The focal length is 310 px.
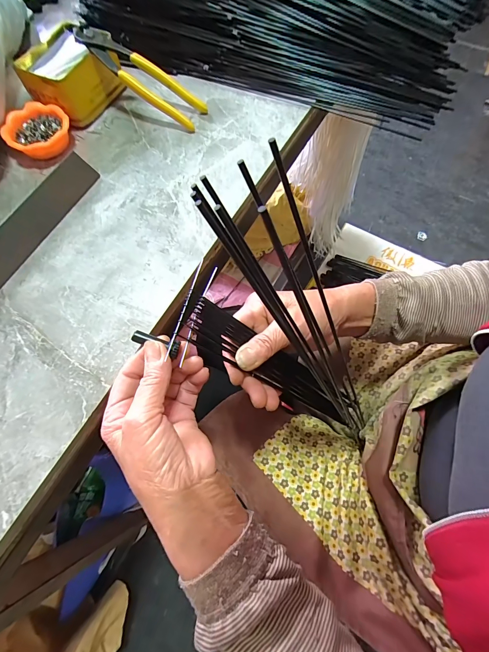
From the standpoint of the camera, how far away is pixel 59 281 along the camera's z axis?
1.071ft

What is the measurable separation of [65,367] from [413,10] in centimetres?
67.9

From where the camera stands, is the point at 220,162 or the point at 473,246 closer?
the point at 220,162

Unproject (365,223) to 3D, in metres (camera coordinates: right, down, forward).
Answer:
(0.519, -0.440, 1.341)

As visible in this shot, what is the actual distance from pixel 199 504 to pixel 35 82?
0.51 metres

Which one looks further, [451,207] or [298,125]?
[451,207]

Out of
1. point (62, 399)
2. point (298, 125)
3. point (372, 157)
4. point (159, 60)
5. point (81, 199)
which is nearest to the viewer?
point (62, 399)

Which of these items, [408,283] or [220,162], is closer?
[408,283]

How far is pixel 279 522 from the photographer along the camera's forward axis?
37.0 cm

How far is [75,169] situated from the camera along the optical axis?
14.59 inches

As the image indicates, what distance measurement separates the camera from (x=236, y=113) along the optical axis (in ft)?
1.41

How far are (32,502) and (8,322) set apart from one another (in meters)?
0.17

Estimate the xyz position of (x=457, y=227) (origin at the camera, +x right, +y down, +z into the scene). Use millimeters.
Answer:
(915, -425, 1342)

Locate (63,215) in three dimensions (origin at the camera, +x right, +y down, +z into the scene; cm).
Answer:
(-21.2, -12.9, 36.4)

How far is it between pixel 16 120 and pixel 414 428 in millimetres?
597

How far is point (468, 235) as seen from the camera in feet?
4.37

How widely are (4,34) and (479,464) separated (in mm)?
752

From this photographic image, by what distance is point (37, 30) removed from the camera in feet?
1.86

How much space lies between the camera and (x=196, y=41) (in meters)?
0.46

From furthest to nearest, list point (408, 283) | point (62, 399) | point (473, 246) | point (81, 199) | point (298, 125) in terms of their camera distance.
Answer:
1. point (473, 246)
2. point (298, 125)
3. point (81, 199)
4. point (408, 283)
5. point (62, 399)

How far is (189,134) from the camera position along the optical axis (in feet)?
1.36

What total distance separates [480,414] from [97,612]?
2.720 feet

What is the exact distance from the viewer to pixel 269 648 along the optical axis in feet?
0.63
